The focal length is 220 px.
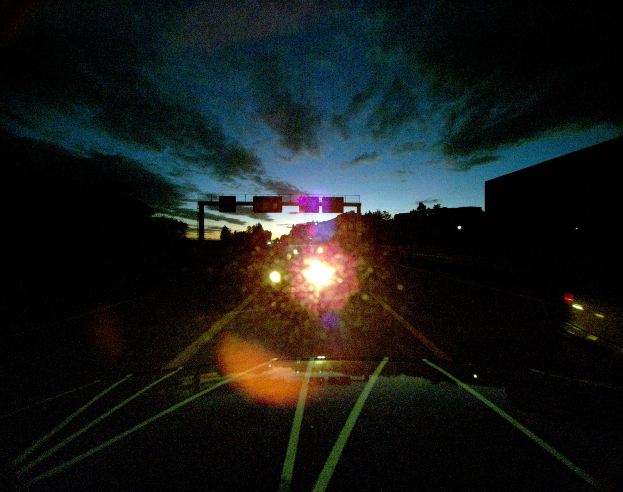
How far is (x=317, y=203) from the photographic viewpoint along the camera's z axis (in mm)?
29820

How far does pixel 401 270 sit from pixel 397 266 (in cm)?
140

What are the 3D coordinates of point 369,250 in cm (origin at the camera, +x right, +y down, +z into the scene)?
(560, 19, 2166)

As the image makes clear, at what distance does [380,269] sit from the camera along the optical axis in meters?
12.3

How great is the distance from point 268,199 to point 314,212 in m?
6.52

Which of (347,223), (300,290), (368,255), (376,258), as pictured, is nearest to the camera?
(300,290)

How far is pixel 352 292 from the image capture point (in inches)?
284

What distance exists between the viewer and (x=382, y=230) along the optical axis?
57888 mm

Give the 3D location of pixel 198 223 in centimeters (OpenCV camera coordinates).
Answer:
(-1537, -333, 2945)

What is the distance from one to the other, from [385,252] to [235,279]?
11721mm

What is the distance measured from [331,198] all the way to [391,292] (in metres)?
24.1

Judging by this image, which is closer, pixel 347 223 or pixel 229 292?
pixel 229 292

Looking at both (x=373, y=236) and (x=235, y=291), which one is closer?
(x=235, y=291)

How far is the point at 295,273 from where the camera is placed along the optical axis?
5.63 metres

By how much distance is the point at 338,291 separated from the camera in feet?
24.4

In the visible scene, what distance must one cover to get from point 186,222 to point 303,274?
28179mm

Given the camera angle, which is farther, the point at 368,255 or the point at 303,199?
the point at 303,199

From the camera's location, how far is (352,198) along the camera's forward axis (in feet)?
98.0

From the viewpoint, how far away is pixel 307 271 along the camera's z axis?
5810mm

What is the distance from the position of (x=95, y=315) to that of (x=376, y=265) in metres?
13.0

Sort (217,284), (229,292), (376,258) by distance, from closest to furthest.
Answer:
(229,292), (217,284), (376,258)

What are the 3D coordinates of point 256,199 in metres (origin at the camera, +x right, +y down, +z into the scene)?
(-7.75, -6.80, 30.25)

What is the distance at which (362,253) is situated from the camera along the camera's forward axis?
84.3 feet
